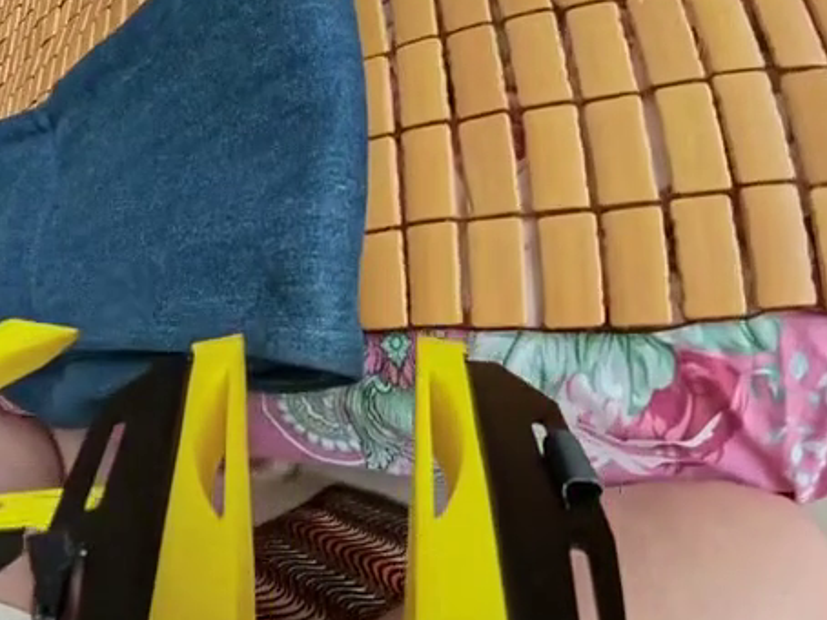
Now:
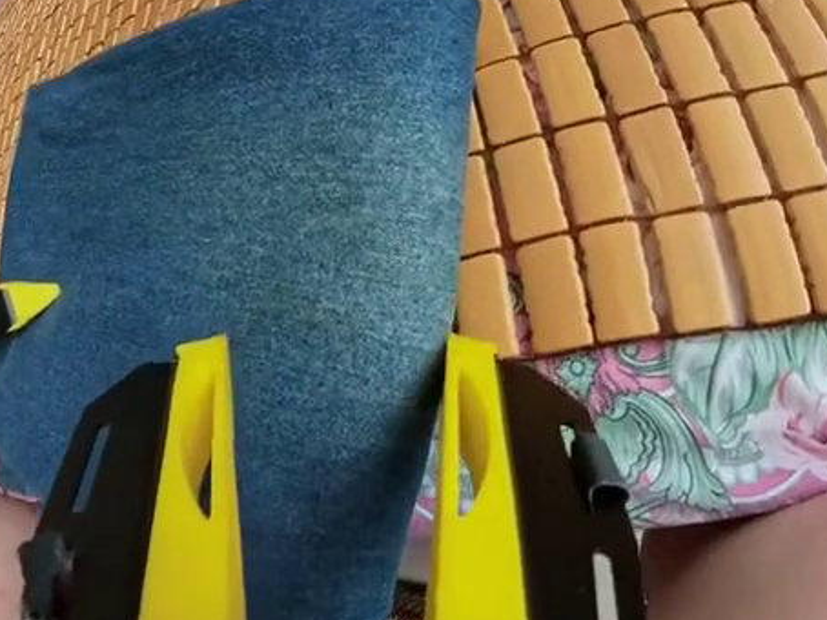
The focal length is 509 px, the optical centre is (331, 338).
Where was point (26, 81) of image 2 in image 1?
[8, 26]
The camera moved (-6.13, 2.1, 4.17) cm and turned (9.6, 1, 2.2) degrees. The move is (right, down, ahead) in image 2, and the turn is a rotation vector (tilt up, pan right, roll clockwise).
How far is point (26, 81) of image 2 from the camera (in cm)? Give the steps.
In image 1: (8, 26)
Lens distortion: too large to triangulate
Estimated depth ≈ 51.0 cm
